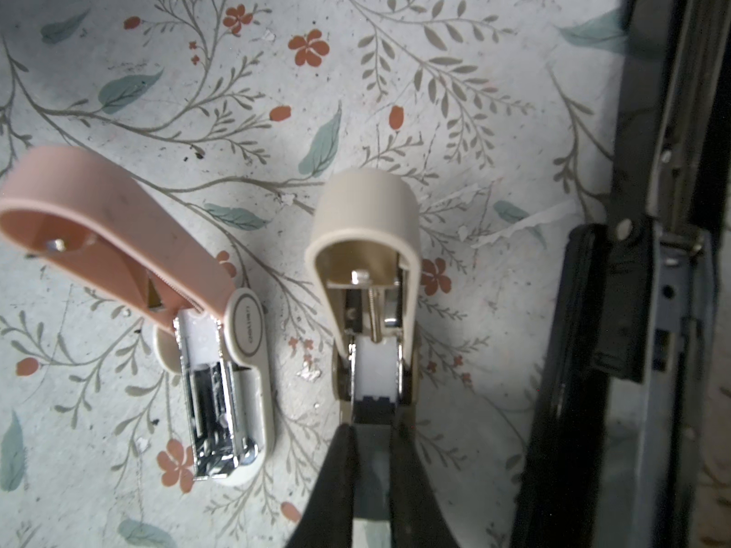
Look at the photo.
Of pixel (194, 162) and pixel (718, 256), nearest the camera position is pixel (718, 256).
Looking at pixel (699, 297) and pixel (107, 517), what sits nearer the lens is pixel (699, 297).
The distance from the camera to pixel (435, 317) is 118 millimetres.
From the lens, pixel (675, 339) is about 83 millimetres away.
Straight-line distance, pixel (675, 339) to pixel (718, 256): 26 millimetres.
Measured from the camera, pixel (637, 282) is 86 millimetres away.
